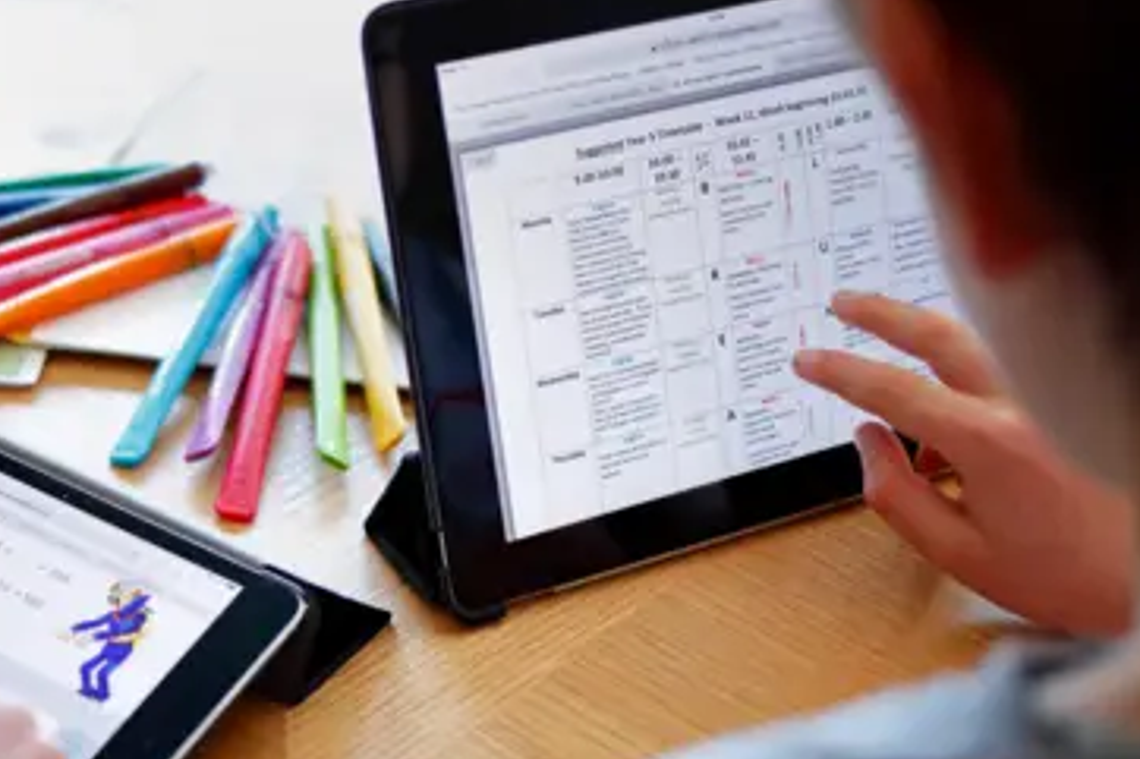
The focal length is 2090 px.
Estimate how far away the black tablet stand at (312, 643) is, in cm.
72.2
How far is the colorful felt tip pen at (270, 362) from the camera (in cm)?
83.2
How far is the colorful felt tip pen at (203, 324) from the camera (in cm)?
85.4
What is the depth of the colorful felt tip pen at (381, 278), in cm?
89.8
